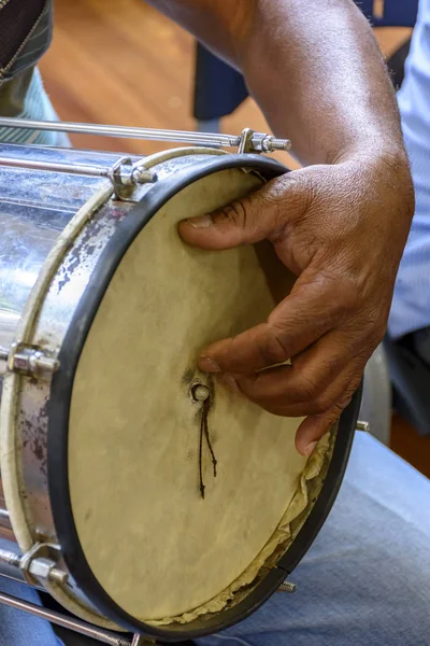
How far is the black drum hoop at x=65, y=404 to the drum head at x=169, y=430 (centimetres)? Digits only. 10.2
Depth of the drum head at x=169, y=430 from the viewer (centimetres)? Digits only. 58.7
How far away from the viewer does the black drum hoop at x=65, y=404 sit (centimetres)? Digits only. 49.7
The black drum hoop at x=65, y=404 — real length (centimetres)? Digits only. 21.7
